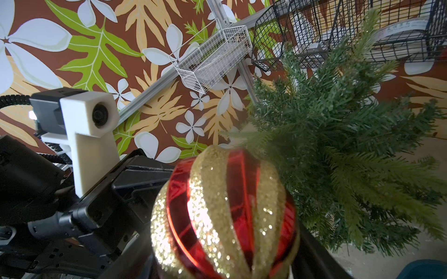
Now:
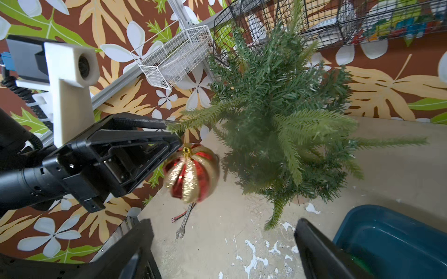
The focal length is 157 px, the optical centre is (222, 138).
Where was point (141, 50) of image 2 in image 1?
[179, 52]
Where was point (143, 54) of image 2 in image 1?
[180, 56]
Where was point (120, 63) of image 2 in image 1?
[159, 66]
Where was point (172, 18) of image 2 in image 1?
[209, 17]
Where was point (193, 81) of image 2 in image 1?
[226, 82]
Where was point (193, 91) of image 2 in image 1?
[225, 92]
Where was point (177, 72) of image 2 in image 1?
[212, 76]
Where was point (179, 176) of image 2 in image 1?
moved
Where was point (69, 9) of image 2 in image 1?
[117, 17]
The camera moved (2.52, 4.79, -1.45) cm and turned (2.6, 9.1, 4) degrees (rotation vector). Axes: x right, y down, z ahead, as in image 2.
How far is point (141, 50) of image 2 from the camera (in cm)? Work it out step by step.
Match in image 1: (179, 52)
Lens distortion: small, but non-square pixels can throw off triangulation
Depth ≈ 61.3 cm
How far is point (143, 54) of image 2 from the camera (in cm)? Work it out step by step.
Match in image 1: (180, 56)
Lens distortion: small, but non-square pixels can throw off triangulation
Depth ≈ 61.9 cm
